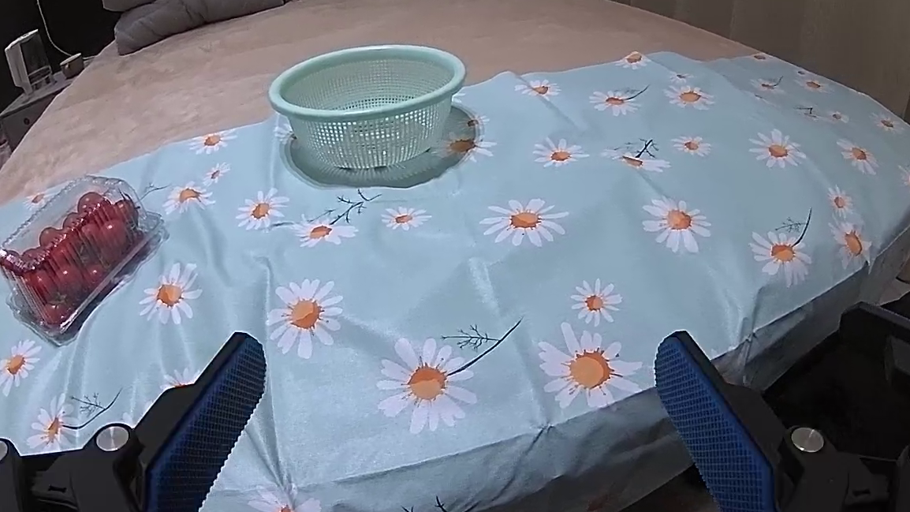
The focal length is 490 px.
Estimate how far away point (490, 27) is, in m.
0.879
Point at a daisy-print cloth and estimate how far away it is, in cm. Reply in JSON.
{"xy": [460, 335], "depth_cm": 30.7}
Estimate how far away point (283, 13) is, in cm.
124.5
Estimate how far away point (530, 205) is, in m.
0.406
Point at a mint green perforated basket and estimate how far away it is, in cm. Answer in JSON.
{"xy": [338, 93], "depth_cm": 57.8}
